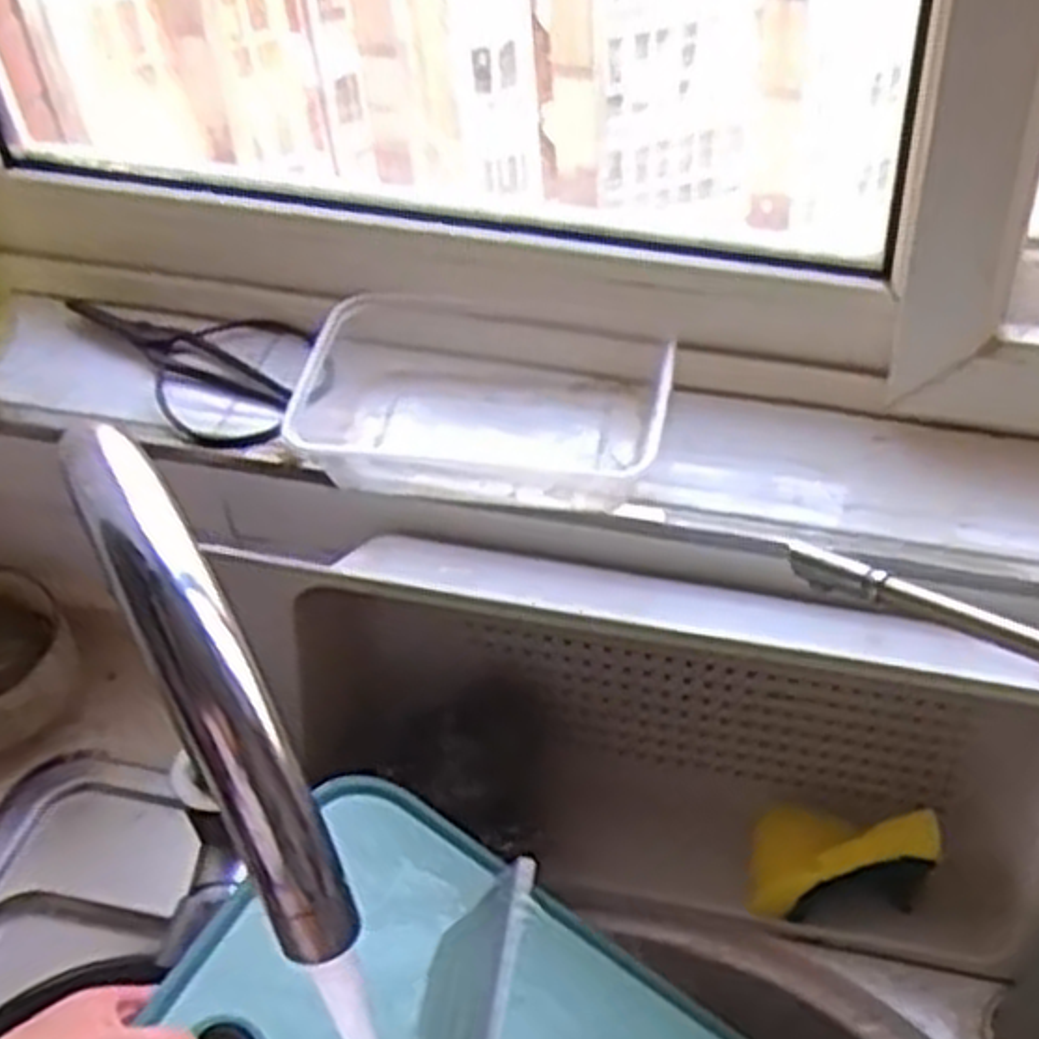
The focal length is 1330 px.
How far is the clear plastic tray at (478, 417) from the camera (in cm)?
65.0
